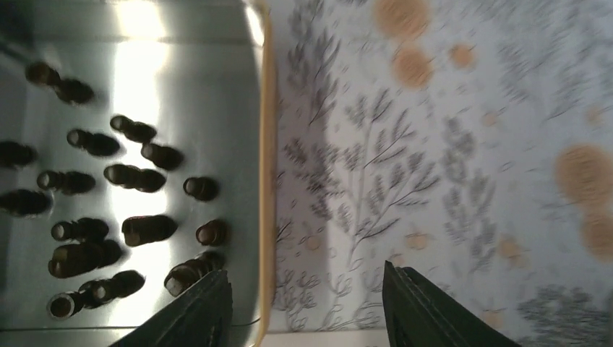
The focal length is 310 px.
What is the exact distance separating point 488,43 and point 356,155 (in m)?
0.128

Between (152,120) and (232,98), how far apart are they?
54 mm

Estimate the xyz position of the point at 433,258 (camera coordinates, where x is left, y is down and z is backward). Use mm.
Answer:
(-82, 54, -202)

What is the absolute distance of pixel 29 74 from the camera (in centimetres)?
16.7

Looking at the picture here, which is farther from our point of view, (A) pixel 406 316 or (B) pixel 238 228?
(B) pixel 238 228

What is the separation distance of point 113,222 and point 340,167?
0.148m

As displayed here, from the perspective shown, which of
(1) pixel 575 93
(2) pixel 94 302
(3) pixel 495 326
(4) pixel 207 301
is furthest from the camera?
(1) pixel 575 93

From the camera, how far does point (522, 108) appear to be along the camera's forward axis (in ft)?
0.710

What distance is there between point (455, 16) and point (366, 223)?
0.162 meters

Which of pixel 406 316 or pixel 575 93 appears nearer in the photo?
pixel 406 316

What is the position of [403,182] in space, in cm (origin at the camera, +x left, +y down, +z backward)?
(-6.3, 0.4, -20.6)

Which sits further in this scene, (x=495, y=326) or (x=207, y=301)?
(x=495, y=326)

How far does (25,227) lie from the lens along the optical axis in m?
0.189

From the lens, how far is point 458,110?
21.4 cm

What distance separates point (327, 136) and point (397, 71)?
6.9 centimetres

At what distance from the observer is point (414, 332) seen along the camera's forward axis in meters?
0.077

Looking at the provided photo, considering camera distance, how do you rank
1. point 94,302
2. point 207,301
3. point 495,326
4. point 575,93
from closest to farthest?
point 207,301 → point 94,302 → point 495,326 → point 575,93

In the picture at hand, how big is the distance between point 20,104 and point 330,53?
20.4cm

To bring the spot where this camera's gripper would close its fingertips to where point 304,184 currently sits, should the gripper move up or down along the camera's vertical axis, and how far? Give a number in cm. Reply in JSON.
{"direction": "up", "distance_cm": 2.8}

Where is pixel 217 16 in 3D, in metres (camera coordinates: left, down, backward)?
(0.063, -0.111, -0.213)

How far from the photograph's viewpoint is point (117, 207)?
0.193 m

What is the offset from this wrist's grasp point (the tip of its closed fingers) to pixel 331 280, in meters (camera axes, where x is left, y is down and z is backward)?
(-0.013, 0.032, -0.102)

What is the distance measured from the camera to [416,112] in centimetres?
21.2

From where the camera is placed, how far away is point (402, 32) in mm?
219

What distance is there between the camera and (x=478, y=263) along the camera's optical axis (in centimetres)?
20.2

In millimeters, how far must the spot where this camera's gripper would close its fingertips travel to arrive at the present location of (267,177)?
72

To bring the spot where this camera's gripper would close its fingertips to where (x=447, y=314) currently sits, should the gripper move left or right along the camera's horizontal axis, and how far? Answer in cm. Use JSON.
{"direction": "right", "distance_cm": 2.7}
